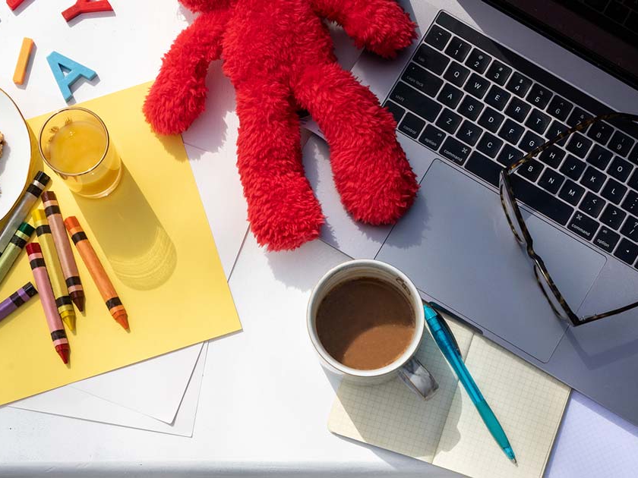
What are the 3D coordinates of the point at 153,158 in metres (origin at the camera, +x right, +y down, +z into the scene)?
(-0.19, -0.09, 0.70)

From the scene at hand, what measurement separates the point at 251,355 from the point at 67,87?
1.23 ft

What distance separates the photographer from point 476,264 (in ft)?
2.17

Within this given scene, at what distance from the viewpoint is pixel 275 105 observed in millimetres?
642

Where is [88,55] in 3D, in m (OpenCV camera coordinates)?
(-0.27, -0.22, 0.72)

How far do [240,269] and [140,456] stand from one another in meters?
0.23

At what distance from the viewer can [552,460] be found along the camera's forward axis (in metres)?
0.67

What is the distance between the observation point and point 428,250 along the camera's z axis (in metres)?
0.66

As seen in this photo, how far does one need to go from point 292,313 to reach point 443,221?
19 cm

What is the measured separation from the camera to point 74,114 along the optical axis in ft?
2.24

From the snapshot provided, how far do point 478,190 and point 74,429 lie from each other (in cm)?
51

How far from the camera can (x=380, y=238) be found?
66 cm

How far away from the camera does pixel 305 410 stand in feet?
2.20

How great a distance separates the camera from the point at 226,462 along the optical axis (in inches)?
26.1

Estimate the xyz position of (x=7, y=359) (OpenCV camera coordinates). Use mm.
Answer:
(-342, 132, 672)

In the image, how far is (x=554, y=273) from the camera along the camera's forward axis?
0.66 m

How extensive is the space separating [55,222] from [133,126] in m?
0.14

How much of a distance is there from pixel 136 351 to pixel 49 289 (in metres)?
0.12
